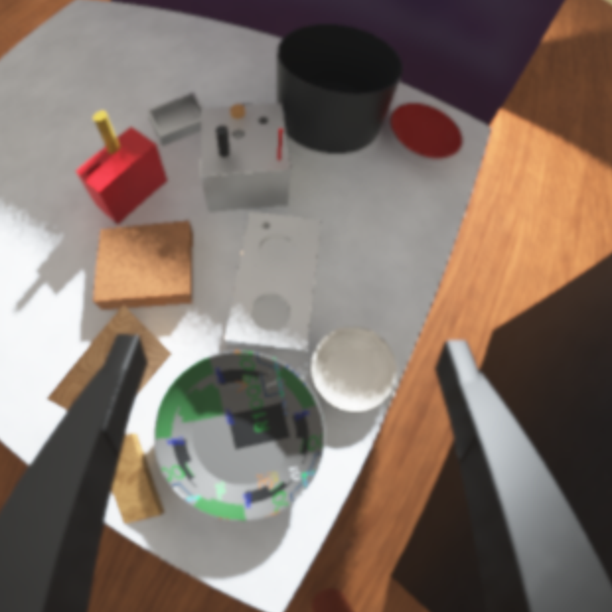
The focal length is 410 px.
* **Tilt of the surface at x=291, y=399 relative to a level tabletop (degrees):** 48
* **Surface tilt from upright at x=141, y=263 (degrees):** 90
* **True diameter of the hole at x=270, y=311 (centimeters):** 4
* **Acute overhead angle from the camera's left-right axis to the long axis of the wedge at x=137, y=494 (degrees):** 69
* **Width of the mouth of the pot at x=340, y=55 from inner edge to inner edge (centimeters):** 15
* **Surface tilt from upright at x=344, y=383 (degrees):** 88
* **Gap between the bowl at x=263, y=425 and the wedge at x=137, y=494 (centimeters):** 3
